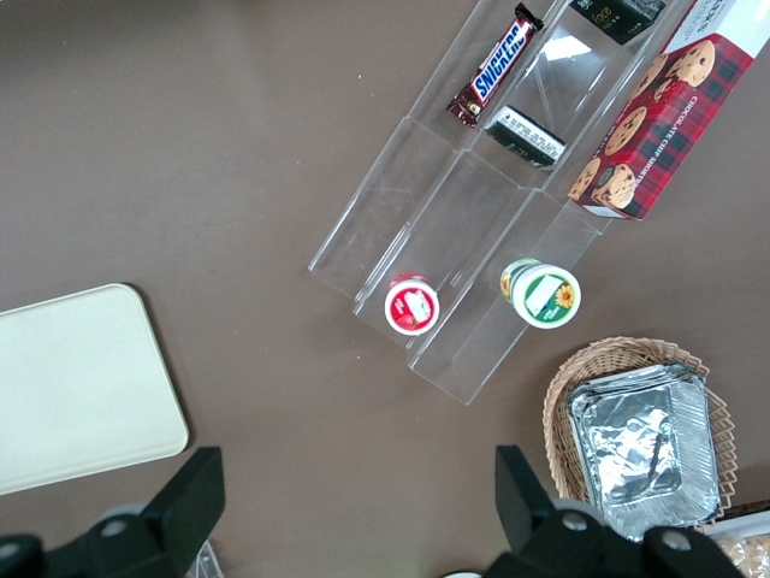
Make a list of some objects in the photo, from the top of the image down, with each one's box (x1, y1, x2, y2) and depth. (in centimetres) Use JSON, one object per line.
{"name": "clear plastic tray", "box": [309, 0, 689, 403], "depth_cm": 60.4}
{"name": "brown chocolate bar", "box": [446, 4, 543, 128], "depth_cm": 50.2}
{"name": "small black box", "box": [485, 106, 565, 167], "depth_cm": 45.9}
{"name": "green white round container", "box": [500, 258, 581, 329], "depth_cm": 39.3}
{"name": "red white round container", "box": [384, 272, 439, 336], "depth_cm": 42.2}
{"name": "wicker basket", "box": [543, 337, 736, 517], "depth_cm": 61.9}

